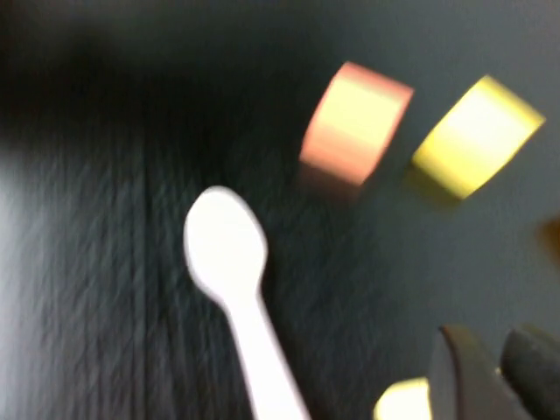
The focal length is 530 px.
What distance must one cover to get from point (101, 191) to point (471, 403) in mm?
238

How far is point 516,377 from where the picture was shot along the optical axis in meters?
0.117

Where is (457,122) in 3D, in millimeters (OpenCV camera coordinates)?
(91, -50, 272)

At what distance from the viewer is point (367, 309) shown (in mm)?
271

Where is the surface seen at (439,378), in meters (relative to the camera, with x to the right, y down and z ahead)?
(0.030, 0.029, 0.098)

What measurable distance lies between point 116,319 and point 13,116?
128 mm

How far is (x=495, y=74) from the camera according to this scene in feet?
1.051

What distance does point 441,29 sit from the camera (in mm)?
329

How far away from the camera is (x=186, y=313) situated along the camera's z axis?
26.3 cm

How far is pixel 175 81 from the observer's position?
0.303m

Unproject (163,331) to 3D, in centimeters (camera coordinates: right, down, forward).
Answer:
(-5.6, 5.4, 26.0)

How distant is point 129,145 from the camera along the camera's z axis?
0.952 feet

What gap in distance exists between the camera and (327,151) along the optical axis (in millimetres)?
281

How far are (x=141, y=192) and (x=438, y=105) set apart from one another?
177mm

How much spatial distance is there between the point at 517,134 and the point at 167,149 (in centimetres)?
18.1

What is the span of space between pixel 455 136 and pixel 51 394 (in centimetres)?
23.4

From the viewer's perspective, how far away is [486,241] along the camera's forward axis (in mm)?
287

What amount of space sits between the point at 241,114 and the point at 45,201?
0.377 ft
